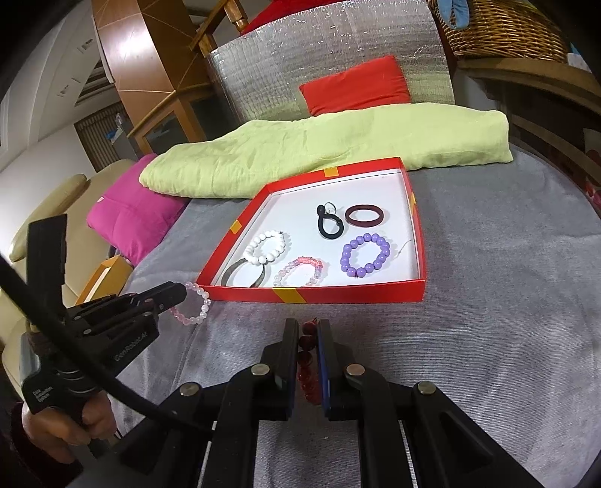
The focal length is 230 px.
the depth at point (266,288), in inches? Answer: 8.8
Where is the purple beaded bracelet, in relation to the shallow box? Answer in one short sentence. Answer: The purple beaded bracelet is in the shallow box.
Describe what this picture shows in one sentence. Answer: A robotic gripper holds a dark red beaded bracelet above a grey-covered surface, with a shallow box of bracelets, some cushions and another hand-held gripper nearby.
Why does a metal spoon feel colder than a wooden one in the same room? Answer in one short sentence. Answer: Metal conducts heat away from your hand faster than wood does.
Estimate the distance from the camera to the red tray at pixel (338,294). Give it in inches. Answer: 8.0
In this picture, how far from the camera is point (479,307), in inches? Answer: 6.2
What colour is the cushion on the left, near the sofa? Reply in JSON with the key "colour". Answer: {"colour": "magenta"}
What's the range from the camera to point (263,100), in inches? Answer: 33.1
